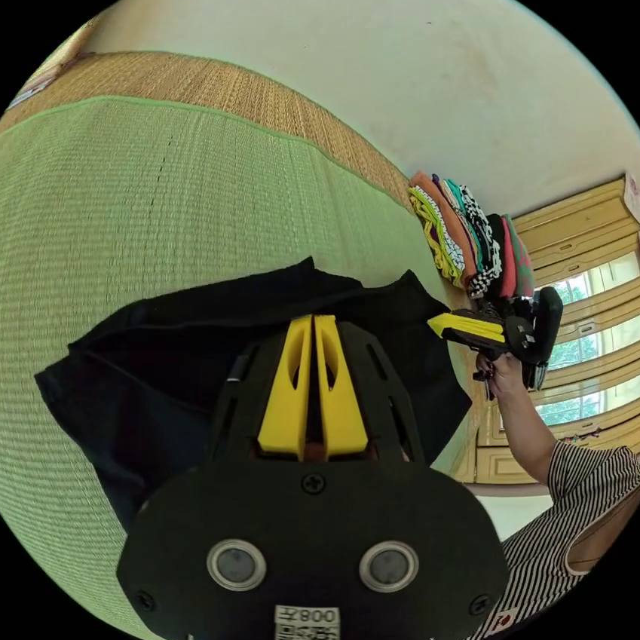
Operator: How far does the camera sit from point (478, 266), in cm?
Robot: It's roughly 34.8 centimetres from the lens.
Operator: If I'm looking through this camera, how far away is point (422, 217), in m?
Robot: Depth: 0.359 metres.
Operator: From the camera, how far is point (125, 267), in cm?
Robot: Approximately 10.9 centimetres.
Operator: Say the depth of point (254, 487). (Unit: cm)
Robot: 4.4 centimetres or so.
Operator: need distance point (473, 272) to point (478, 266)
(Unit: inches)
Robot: Straight line: 0.7 inches.
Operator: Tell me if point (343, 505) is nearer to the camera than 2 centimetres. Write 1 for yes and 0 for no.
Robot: 0
